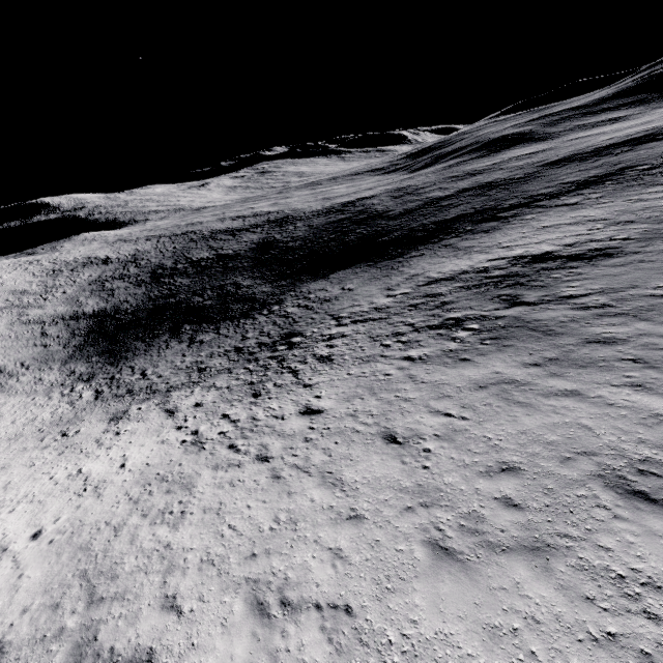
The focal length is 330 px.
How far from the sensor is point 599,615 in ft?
17.4

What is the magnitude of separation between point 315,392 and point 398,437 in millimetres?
6501

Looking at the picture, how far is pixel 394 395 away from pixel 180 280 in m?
55.9

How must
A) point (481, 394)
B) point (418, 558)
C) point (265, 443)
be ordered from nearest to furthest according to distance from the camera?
point (418, 558) < point (481, 394) < point (265, 443)

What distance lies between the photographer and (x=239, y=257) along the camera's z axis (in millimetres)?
62156

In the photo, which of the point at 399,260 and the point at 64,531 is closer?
the point at 64,531

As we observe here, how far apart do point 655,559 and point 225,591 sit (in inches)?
339

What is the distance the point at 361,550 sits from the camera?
7.66 m

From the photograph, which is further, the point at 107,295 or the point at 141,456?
the point at 107,295

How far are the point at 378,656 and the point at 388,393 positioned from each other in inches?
359

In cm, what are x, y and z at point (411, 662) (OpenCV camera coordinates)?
(132, 544, 545)

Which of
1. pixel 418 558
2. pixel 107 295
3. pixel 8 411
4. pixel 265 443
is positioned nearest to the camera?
pixel 418 558

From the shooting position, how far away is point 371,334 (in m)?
21.8

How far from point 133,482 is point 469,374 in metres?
15.0

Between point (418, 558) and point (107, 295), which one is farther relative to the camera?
point (107, 295)

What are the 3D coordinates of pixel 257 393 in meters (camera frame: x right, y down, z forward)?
(-4.41, 3.67, 19.73)

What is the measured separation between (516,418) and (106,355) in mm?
47806

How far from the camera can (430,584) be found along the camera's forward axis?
6500mm

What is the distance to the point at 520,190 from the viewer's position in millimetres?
41656

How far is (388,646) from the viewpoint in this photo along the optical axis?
5746 mm

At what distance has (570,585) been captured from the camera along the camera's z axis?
5.79m

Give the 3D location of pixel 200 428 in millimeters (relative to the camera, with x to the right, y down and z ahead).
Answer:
(-7017, 5186, 17750)

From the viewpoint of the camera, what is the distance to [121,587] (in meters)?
8.71
